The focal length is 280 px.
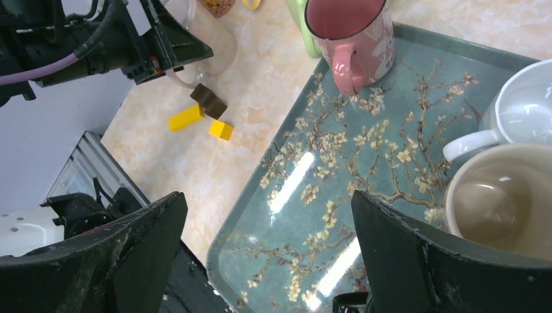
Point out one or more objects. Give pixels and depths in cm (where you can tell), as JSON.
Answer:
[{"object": "cream mug", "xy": [501, 202], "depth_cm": 29.1}, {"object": "white mug", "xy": [521, 117], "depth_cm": 29.7}, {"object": "pink mug", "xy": [348, 29]}]

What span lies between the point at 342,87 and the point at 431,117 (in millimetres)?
128

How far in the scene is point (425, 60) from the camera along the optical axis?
1.171 feet

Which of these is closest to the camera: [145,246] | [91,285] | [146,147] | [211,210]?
[91,285]

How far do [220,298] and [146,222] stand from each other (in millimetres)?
371

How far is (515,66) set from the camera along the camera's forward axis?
12.14 inches

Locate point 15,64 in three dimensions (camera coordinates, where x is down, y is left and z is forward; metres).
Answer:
(-0.088, 0.247, 0.264)

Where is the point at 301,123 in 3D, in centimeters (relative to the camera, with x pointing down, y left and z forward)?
(-5.1, -3.7, 41.7)

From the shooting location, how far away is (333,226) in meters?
0.365

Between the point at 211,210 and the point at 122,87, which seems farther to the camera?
the point at 122,87

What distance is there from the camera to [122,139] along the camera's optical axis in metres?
0.600

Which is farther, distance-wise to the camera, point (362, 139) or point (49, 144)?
point (49, 144)

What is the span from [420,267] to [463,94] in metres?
0.325

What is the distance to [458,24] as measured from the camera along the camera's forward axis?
35.2cm

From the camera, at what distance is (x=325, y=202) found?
1.232 ft

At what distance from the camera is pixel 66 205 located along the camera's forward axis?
400mm

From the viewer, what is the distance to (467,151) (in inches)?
9.80

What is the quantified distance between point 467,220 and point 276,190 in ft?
0.771
